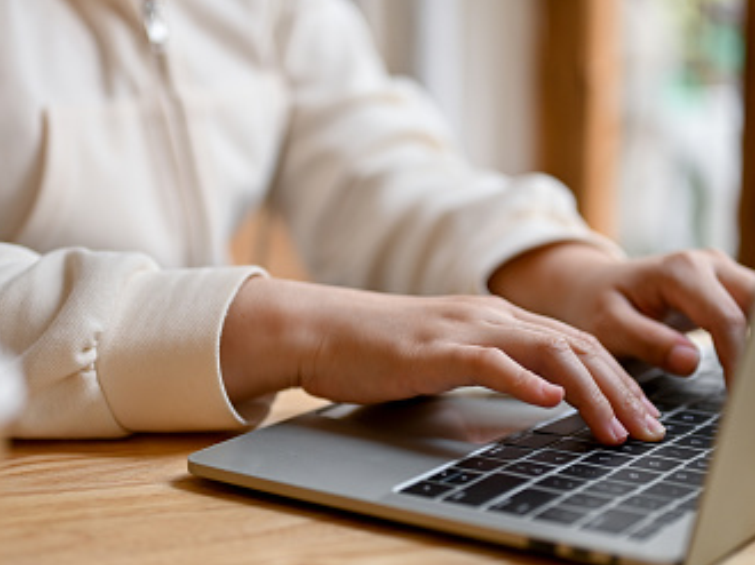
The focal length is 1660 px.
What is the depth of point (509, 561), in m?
0.626
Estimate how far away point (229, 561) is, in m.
0.629
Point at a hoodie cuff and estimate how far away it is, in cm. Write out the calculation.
Position in the image: (172, 353)
Edge pixels: (165, 431), (181, 271)
Size in the image = √((181 − 165)² + (431 − 271)²) = 161 px
True size ≈ 7.5 cm
Depth = focal length × true size / size in the image = 1660 × 7.5 / 161 = 77.3 cm
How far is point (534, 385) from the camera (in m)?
0.729
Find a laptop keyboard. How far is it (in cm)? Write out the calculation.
Position in the image: (593, 467)
Edge pixels: (401, 492), (712, 440)
Size in the image = √((712 − 401)² + (492 − 440)²) = 315 px
True size ≈ 13.0 cm
Depth = focal length × true size / size in the image = 1660 × 13.0 / 315 = 68.5 cm
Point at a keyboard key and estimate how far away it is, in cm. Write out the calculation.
Position in the image: (486, 490)
Edge pixels: (444, 499), (522, 479)
Size in the image = √((522 − 444)² + (499 − 479)²) = 81 px
True size ≈ 3.2 cm
Depth = focal length × true size / size in the image = 1660 × 3.2 / 81 = 65.6 cm
